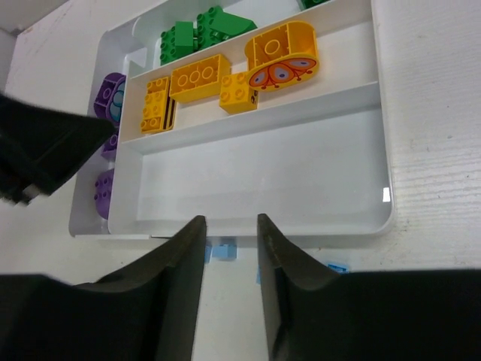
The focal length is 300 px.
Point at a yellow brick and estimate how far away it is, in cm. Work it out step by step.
Location: (239, 98)
Opposite edges: (220, 96), (253, 89)
Apparent span = √((253 − 220)² + (96 − 89)²) = 34 px
Real span ≈ 3.3 cm
Depth = focal length × real span / apparent span = 300 × 3.3 / 34 = 29.1 cm
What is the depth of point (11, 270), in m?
0.459
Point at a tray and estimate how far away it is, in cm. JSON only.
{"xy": [301, 159], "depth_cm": 24.9}
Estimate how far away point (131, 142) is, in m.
0.322
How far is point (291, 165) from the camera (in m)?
0.252
